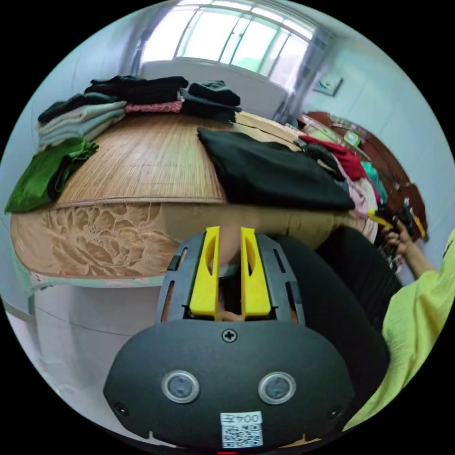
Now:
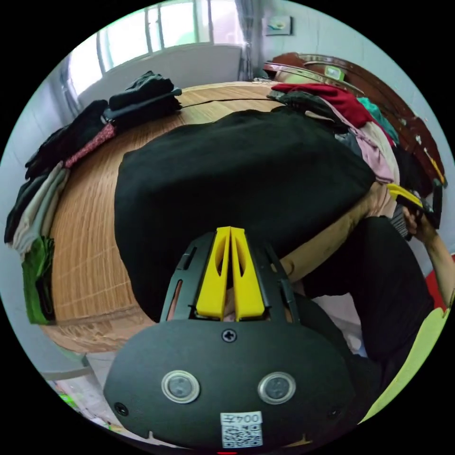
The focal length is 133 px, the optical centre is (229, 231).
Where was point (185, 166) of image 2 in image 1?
[252, 151]
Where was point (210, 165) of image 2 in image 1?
[265, 158]
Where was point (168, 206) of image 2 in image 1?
[247, 160]
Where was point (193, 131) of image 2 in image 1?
[247, 139]
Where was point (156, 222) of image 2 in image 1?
[241, 162]
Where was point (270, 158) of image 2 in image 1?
[294, 170]
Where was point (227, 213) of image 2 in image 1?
[274, 178]
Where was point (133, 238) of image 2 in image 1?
[226, 160]
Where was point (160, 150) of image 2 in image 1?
[230, 138]
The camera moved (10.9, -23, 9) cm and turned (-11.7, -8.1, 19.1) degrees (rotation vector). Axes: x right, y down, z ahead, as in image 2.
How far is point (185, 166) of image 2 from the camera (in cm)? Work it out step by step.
Same point in image 1: (252, 151)
Lens distortion: too large to triangulate
Depth ≈ 23.6 cm
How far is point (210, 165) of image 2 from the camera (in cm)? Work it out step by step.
Same point in image 1: (265, 158)
Lens distortion: too large to triangulate
Depth ≈ 23.7 cm
